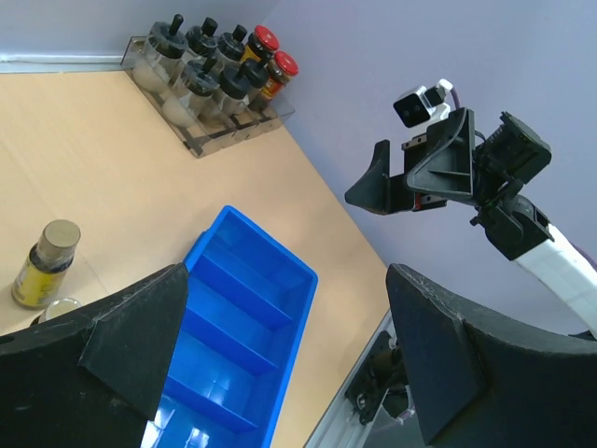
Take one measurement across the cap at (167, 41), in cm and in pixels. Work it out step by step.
Physical size ≈ 5.7 cm
Opposite edges: (164, 23), (170, 58)
Size in pixels = √((170 - 164)² + (58 - 23)²) = 36 px
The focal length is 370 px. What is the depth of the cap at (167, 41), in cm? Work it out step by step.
Distance from the camera = focal length × physical size / size in pixels = 370 × 5.7 / 36 = 58.6 cm
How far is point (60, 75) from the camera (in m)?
0.577
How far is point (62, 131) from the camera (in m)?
0.534
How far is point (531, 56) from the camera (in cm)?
66.5
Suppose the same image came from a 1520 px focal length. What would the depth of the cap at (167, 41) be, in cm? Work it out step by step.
Distance from the camera = focal length × physical size / size in pixels = 1520 × 5.7 / 36 = 240.7 cm
